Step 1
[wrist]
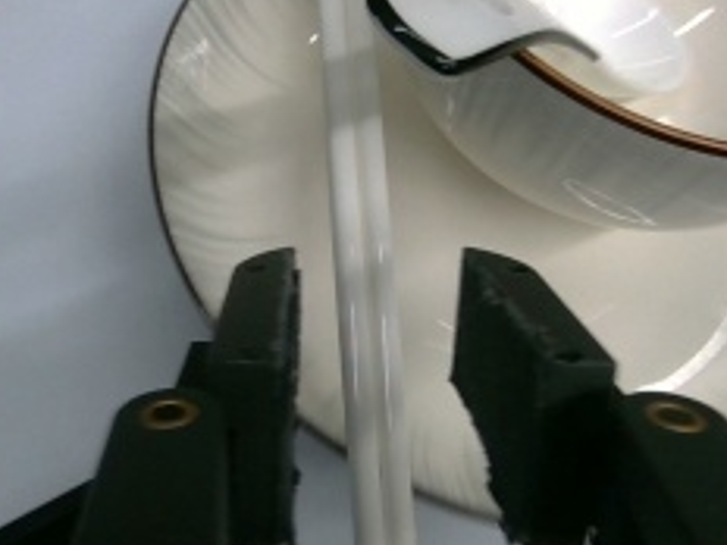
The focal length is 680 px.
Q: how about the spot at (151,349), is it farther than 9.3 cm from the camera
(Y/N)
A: Y.
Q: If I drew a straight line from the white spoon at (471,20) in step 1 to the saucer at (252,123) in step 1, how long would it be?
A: About 8.9 cm.
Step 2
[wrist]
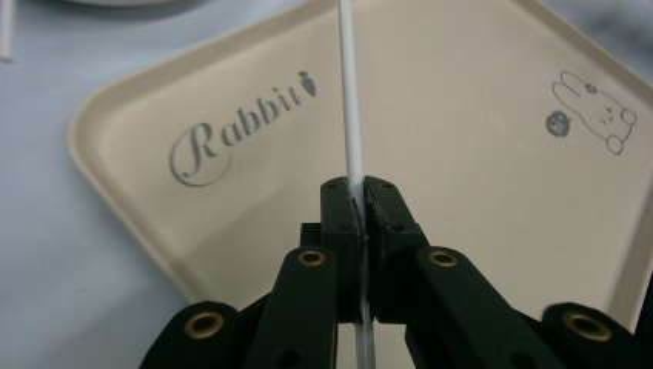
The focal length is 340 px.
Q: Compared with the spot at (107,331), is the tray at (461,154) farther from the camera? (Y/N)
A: Y.
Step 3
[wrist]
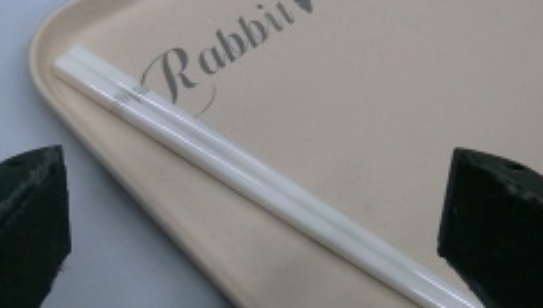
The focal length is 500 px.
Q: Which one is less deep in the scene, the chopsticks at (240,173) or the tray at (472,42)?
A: The chopsticks.
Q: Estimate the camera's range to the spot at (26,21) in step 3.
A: About 19.9 cm.
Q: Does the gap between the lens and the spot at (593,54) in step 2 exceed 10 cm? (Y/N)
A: Y.
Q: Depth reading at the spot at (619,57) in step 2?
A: About 32.0 cm.
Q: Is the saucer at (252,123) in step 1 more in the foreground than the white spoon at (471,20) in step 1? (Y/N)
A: N.
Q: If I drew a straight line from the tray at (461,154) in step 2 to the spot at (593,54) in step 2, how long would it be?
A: About 20.4 cm.
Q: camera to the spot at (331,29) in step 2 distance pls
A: About 23.9 cm.
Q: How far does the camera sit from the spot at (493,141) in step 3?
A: About 21.5 cm.
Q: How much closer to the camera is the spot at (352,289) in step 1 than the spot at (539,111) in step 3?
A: 12.5 cm.
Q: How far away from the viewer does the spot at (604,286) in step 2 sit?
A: About 19.7 cm.
